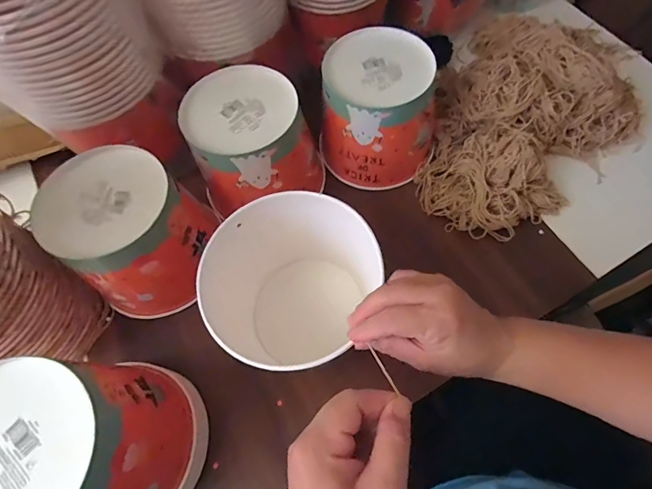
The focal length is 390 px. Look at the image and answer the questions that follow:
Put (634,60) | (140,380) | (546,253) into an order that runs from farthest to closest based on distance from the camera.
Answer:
1. (634,60)
2. (546,253)
3. (140,380)

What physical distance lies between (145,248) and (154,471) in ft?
0.65

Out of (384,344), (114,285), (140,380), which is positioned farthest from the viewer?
(114,285)

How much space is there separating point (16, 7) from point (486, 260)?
0.53 metres

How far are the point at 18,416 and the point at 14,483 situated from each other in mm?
43

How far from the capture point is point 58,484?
26.7cm

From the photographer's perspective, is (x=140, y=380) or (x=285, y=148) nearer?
(x=140, y=380)

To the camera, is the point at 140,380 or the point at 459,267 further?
the point at 459,267

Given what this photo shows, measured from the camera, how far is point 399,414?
0.785 feet

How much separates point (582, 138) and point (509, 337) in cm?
36.9

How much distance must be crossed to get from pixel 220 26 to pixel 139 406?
38.6 cm

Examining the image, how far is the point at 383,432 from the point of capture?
9.03 inches

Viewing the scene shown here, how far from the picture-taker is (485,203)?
473mm

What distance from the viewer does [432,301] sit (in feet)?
0.91

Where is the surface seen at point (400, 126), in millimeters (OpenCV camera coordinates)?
(87, -136, 449)

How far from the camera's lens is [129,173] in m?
0.42

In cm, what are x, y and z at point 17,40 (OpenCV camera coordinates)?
(-26.4, -17.5, 35.6)

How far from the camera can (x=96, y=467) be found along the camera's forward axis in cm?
26.9

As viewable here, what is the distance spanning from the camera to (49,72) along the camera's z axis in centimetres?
38.6

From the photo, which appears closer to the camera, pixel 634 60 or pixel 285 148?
pixel 285 148

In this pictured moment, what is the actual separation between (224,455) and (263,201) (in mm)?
267

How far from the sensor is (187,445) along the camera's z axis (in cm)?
38.3

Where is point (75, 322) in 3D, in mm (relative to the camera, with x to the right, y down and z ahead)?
(-279, 87, 461)
